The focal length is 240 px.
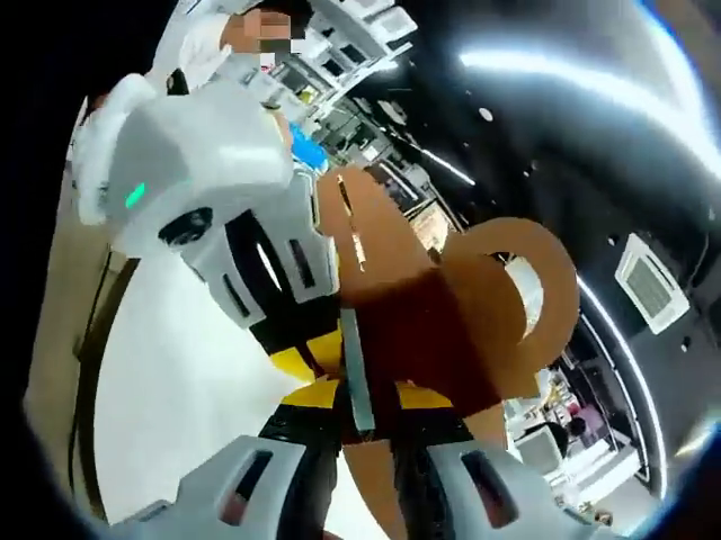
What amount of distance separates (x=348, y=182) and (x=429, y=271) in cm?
8.2

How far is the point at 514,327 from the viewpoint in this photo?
0.099 m

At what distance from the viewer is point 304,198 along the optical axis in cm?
10.4

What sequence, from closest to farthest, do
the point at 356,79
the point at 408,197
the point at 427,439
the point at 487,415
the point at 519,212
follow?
the point at 427,439 → the point at 487,415 → the point at 408,197 → the point at 356,79 → the point at 519,212

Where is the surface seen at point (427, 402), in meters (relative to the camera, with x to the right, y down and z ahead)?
(0.027, 0.057, 0.089)

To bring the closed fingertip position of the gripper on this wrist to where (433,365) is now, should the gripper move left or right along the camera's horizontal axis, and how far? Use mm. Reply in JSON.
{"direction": "right", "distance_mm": 27}

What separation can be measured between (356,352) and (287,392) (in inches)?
5.99

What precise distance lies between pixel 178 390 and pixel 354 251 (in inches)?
7.06

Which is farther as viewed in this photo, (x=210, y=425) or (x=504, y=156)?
(x=504, y=156)

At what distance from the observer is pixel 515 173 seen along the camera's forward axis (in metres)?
2.887

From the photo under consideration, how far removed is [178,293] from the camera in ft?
0.594

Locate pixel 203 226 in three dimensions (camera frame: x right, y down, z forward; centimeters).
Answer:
(-5.1, -1.4, 6.1)

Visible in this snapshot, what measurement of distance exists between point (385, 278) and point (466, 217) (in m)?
5.444

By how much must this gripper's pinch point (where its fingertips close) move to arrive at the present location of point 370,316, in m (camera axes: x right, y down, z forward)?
(-0.009, -0.029, 0.008)

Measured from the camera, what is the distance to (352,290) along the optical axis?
0.140 metres

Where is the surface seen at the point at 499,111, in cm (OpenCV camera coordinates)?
(168.4, -202.0, 213.1)

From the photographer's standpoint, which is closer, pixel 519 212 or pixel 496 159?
pixel 496 159

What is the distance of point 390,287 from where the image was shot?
14.0 cm

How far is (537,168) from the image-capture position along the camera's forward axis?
2305mm

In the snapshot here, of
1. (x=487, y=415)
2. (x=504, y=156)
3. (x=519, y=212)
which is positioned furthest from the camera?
(x=519, y=212)

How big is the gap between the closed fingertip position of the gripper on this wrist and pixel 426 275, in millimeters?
60

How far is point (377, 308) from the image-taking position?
5.39 inches

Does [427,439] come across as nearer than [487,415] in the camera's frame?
Yes

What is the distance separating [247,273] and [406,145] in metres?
5.660

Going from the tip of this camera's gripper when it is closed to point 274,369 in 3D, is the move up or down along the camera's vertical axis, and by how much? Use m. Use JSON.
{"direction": "down", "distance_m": 0.049}

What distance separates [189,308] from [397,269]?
19.9 centimetres

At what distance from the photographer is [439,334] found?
12.9cm
